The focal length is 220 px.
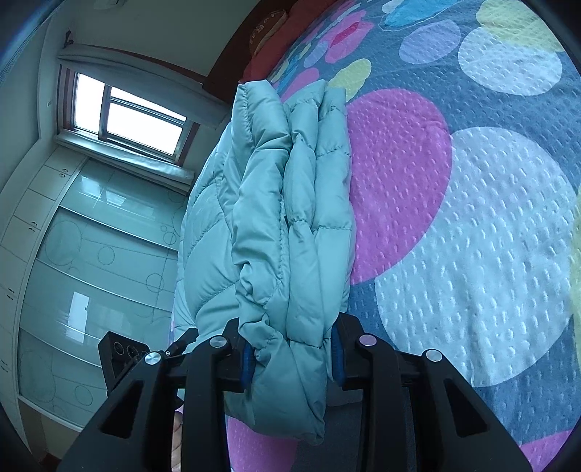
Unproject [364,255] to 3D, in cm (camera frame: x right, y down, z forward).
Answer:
(4.2, 0.7, 13.0)

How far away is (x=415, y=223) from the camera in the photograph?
10.5cm

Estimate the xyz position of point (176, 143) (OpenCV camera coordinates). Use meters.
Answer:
(-1.314, -1.114, 2.054)

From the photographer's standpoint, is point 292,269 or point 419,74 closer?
point 292,269

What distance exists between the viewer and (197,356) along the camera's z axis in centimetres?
6.7

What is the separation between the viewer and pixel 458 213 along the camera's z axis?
0.084 metres

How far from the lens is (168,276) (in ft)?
6.511

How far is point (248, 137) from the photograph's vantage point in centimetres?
13.8

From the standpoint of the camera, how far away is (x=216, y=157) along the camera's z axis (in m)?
0.197

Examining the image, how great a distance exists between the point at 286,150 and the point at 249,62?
1.718m

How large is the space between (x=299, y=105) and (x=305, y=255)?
0.115m

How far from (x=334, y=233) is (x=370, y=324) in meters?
0.053

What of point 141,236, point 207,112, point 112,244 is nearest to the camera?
point 207,112

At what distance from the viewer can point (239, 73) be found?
129.5 centimetres

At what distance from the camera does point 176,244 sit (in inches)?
84.82

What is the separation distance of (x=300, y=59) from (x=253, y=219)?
0.598 m
